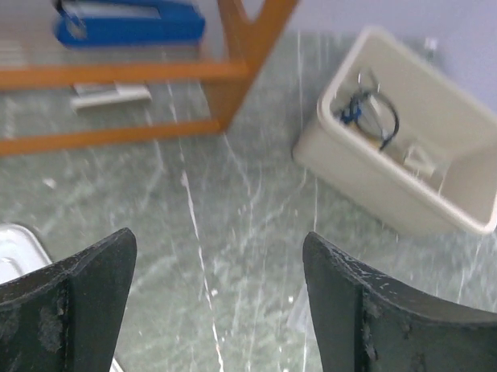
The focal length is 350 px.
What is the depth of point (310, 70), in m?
0.651
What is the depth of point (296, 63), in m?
0.646
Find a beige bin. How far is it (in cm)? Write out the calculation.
Position in the image: (465, 136)
Edge pixels: (371, 212), (457, 87)
Span in pixels = √((457 - 371)² + (212 - 87)²) = 152 px
Actual span ≈ 23.1 cm
Distance = focal length × actual span / span in pixels = 350 × 23.1 / 152 = 53.2 cm
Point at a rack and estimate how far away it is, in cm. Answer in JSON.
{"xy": [225, 76], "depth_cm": 39.9}
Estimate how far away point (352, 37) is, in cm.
71.6
